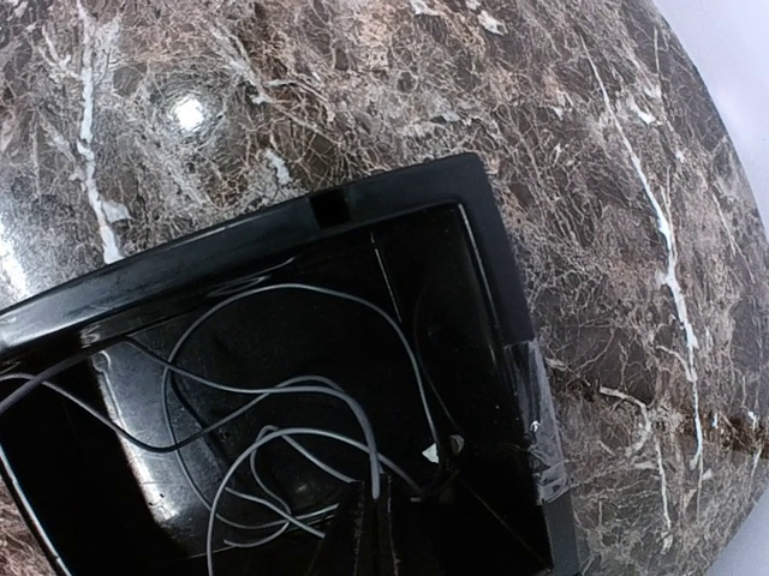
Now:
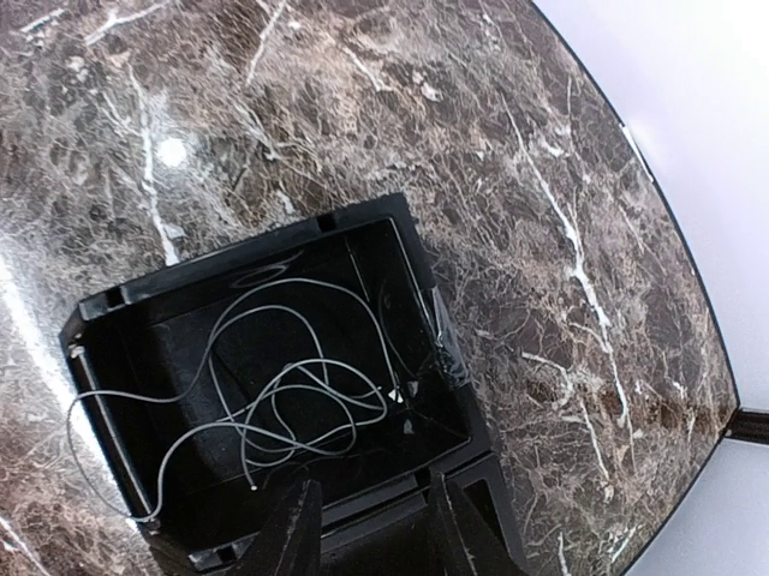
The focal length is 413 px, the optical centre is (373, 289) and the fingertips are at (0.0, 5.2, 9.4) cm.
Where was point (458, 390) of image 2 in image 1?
[549, 505]
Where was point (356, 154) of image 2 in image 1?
[386, 98]
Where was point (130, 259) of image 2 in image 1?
[58, 253]
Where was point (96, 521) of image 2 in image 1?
out of view
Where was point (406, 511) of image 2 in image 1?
out of view
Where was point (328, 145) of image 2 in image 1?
[345, 85]
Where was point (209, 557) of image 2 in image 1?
out of view
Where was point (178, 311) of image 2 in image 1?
[121, 331]
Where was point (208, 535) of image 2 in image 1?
out of view
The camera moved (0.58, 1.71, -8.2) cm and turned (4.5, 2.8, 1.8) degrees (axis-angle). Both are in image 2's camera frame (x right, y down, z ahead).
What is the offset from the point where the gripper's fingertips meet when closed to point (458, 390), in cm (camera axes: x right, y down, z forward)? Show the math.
Match in image 1: (549, 505)
Lens distortion: too large to triangulate
Estimated depth: about 16.7 cm
Right of the camera: about 3.6 cm
Down from the camera: about 4.3 cm
Offset = (right, down, depth) - fingertips = (3.6, 4.3, 16.7) - (0.0, 5.2, 9.4) = (3.6, -0.9, 7.3) cm
Between the fingers? no
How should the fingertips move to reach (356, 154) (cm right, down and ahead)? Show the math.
Match in image 1: (386, 98)
Lens distortion: too large to triangulate
Estimated depth: about 24.9 cm
Right of the camera: about -1.1 cm
Down from the camera: about -8.4 cm
Offset = (right, down, depth) - fingertips = (-1.1, -8.4, 24.9) - (0.0, 5.2, 9.4) = (-1.1, -13.6, 15.5) cm
Between the fingers? no
